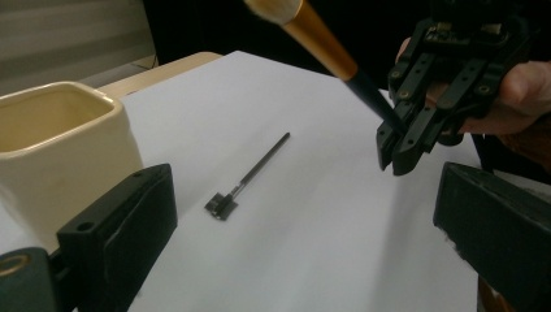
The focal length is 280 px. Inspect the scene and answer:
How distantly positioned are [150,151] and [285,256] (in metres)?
0.205

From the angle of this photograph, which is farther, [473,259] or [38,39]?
[38,39]

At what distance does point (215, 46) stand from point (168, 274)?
54.52 inches

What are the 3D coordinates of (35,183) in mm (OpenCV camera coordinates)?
(-140, 17, 163)

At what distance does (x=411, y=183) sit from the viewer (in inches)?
12.52

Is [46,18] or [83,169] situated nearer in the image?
[83,169]

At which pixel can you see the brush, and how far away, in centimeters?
[325, 50], 7.9 centimeters

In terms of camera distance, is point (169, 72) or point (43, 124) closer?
point (43, 124)

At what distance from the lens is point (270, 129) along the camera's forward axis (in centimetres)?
38.9

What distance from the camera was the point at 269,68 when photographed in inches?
22.06

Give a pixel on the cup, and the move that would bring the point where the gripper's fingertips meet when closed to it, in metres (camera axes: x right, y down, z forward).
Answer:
(61, 147), offset (-0.138, -0.011, 0.055)

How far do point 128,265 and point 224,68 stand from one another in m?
0.523

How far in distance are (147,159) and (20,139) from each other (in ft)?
0.400

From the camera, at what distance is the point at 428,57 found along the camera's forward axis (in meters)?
0.195

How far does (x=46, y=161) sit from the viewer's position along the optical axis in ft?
0.533

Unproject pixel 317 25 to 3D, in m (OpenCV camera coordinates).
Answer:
(0.011, -0.034, 0.073)

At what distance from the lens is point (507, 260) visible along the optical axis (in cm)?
6.4

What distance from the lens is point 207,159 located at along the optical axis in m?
0.330

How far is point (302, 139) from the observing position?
0.373 meters
